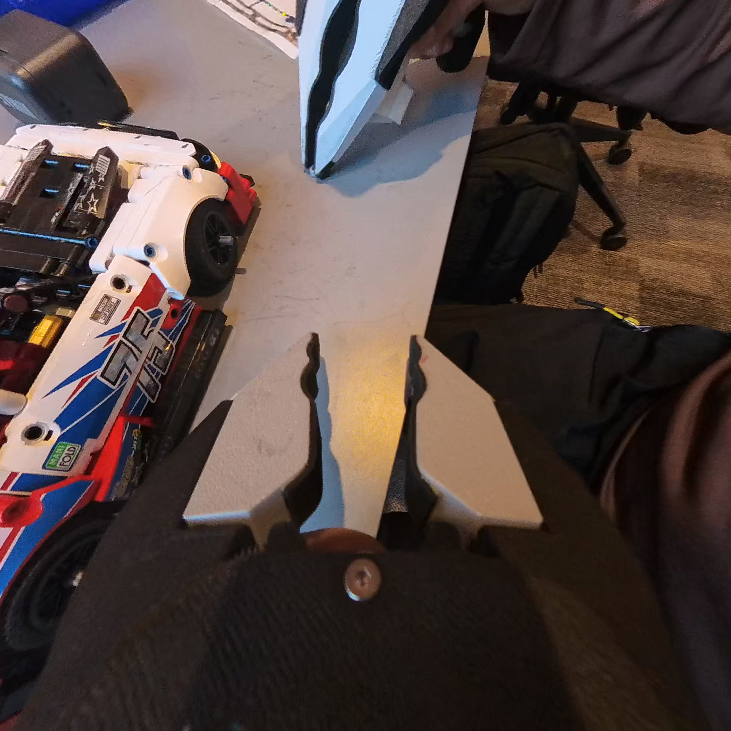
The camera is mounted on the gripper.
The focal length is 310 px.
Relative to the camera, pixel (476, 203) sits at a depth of 57.9 centimetres.
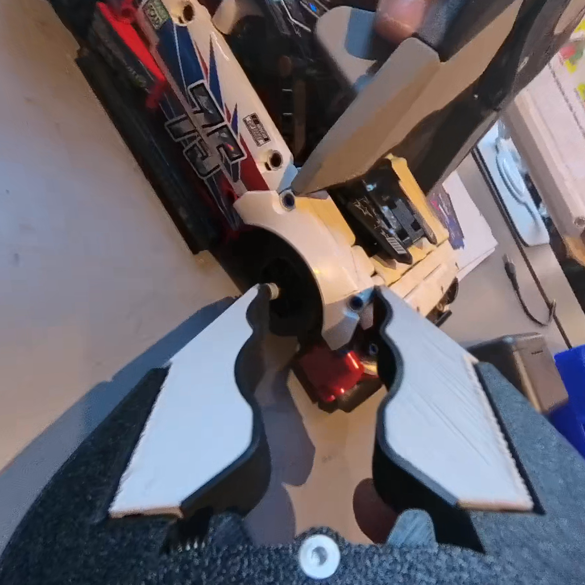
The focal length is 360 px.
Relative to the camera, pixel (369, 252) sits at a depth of 16.4 centimetres.
